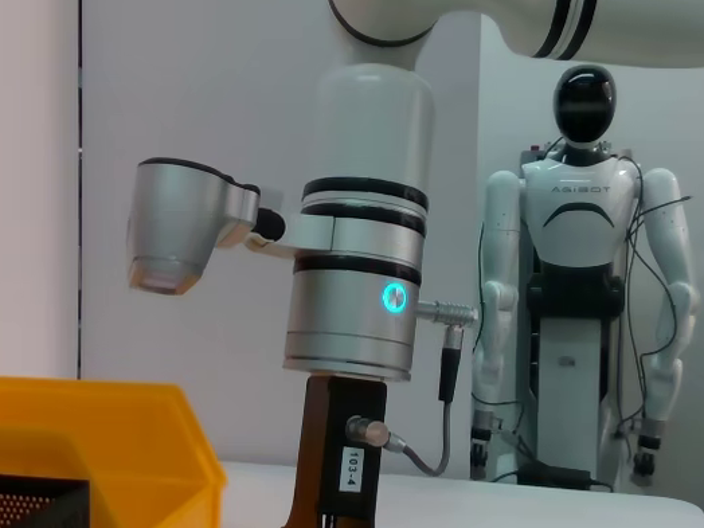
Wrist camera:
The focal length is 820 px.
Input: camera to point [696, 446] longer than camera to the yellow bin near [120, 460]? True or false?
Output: True.
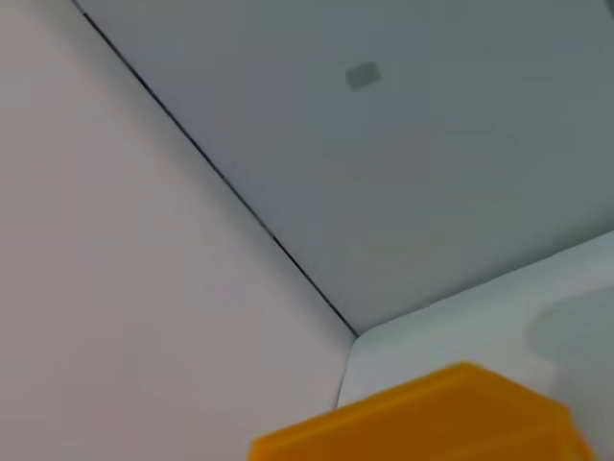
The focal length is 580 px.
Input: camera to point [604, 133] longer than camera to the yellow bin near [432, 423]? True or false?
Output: True.
